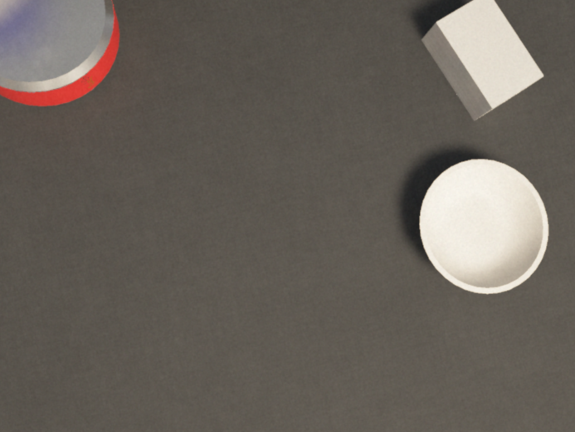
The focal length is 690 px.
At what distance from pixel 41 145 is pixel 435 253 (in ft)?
0.77

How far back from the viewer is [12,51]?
366 mm

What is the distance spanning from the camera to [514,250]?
1.364ft

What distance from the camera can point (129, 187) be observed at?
1.310 feet

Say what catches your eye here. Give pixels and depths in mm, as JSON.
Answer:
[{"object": "block", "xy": [481, 56], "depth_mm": 408}, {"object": "can", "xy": [40, 29], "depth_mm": 369}, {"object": "bowl", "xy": [484, 226], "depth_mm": 419}]

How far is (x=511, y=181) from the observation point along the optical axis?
0.41 m

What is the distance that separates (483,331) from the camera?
415mm

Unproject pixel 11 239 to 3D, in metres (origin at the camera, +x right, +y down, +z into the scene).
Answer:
(-0.153, 0.013, 0.387)

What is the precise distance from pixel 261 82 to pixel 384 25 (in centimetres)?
8.7

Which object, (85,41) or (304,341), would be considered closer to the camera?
(85,41)

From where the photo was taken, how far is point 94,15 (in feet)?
1.23

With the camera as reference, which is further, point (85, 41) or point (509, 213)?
point (509, 213)

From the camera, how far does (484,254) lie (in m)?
0.42

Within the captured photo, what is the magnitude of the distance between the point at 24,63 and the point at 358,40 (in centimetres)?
19.4

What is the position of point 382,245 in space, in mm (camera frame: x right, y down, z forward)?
(57, 18, 414)

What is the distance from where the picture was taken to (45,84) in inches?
14.45

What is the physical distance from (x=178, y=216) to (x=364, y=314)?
0.12 metres
